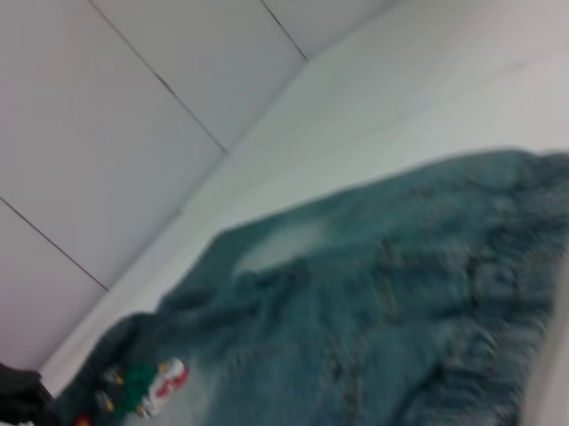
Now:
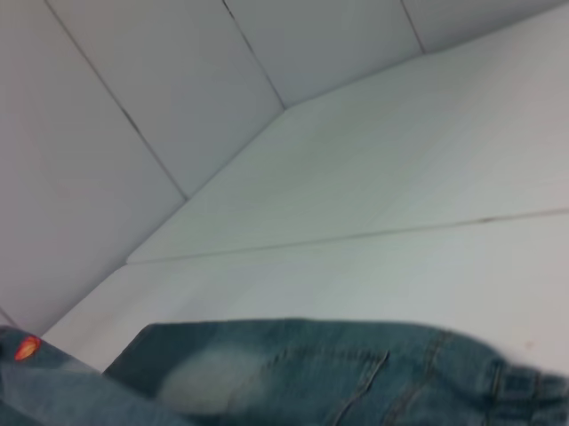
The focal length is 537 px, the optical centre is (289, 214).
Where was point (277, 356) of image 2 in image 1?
[333, 217]
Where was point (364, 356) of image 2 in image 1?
[409, 193]
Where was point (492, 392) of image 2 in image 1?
[522, 178]
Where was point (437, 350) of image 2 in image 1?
[473, 168]
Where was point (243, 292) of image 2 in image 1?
[297, 190]
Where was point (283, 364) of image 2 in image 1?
[338, 220]
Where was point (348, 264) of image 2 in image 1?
[389, 142]
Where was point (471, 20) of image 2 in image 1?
out of view
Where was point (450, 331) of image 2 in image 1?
[484, 153]
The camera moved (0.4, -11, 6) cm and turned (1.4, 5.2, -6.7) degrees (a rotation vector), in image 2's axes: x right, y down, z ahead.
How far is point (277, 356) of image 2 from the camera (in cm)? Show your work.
Same point in image 1: (333, 217)
Lens distortion: small
Without the rotation = (333, 217) rotated by (-1.4, -5.2, 6.7) degrees = (283, 232)
Disparity in y = 232 - 356 = -124 px
Pixels from centre = 232 - 214 = 18 px
Depth = (focal length * move down - pixels from centre * move ahead) / disparity = (537 * (-11) - 18 * 6) / (-124) = (-5907 - 108) / (-124) = -6015 / (-124) = 48.5 cm
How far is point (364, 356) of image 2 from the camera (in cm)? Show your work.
Same point in image 1: (409, 193)
Lens distortion: small
Without the rotation = (409, 193) rotated by (-1.4, -5.2, 6.7) degrees = (360, 217)
Disparity in y = 217 - 356 = -139 px
Pixels from centre = 217 - 214 = 3 px
Depth = (focal length * move down - pixels from centre * move ahead) / disparity = (537 * (-11) - 3 * 6) / (-139) = (-5907 - 18) / (-139) = -5925 / (-139) = 42.6 cm
